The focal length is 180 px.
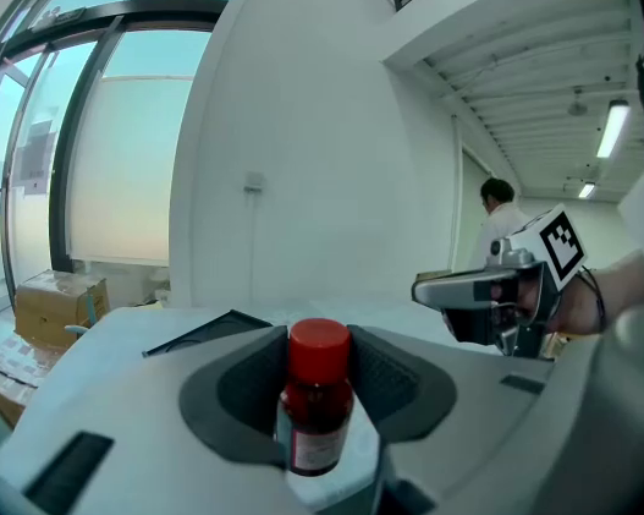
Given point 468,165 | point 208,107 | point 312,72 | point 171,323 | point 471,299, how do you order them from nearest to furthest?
point 471,299, point 171,323, point 208,107, point 312,72, point 468,165

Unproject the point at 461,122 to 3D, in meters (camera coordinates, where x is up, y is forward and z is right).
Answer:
(1.531, 1.529, 1.662)

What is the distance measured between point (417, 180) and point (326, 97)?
3.035ft

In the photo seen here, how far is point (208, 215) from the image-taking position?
0.732 m

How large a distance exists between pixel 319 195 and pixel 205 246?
62.5 cm

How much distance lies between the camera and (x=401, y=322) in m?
0.613

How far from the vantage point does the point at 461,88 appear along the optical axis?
1.170 m

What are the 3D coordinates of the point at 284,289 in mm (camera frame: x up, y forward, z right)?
(-172, 972, -201)

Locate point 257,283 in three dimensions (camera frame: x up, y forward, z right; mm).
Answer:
(-133, 900, -324)

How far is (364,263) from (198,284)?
95.8cm

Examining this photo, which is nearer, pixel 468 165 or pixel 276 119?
pixel 276 119

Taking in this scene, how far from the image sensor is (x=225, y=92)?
0.615 metres

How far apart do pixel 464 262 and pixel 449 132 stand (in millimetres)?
1802

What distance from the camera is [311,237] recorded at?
98.2 cm

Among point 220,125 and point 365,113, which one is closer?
point 220,125

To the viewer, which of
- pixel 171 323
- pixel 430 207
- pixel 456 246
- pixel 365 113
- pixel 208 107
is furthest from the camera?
pixel 456 246

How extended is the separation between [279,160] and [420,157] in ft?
3.879

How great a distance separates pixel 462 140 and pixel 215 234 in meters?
2.839

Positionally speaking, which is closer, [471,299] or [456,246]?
[471,299]

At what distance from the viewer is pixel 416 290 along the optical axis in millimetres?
184

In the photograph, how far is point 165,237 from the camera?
0.920 m

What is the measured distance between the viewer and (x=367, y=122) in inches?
39.24

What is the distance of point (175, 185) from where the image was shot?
0.621 meters
